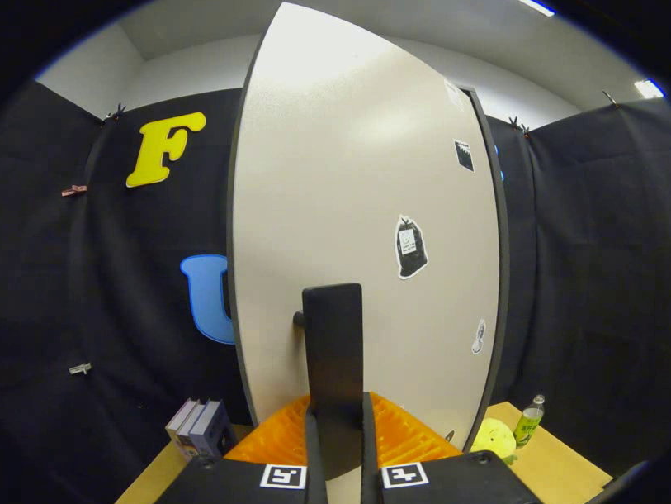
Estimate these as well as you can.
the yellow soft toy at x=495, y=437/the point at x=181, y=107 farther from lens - the point at x=181, y=107
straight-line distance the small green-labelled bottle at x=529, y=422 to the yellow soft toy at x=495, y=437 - 9.2 cm
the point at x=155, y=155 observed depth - 68.1 cm
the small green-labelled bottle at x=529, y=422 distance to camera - 36.4 cm
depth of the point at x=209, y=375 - 65.1 cm
